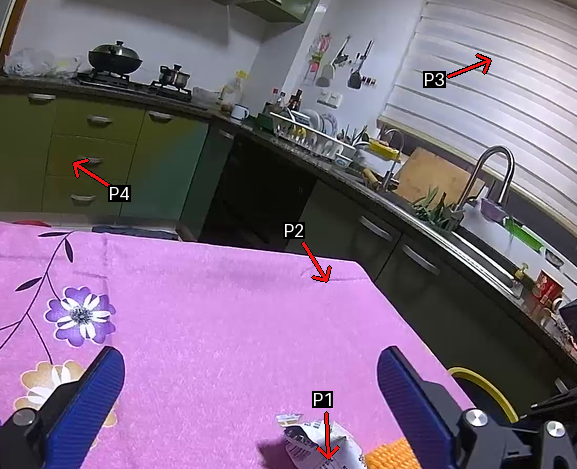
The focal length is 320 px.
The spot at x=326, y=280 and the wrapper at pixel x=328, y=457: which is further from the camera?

The spot at x=326, y=280.

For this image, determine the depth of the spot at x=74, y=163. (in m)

Around 1.34m.

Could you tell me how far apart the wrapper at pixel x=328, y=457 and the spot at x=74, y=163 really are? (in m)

Around 1.68m.

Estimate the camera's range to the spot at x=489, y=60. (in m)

Around 1.23m.

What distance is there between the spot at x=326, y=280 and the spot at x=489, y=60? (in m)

Around 1.57m.

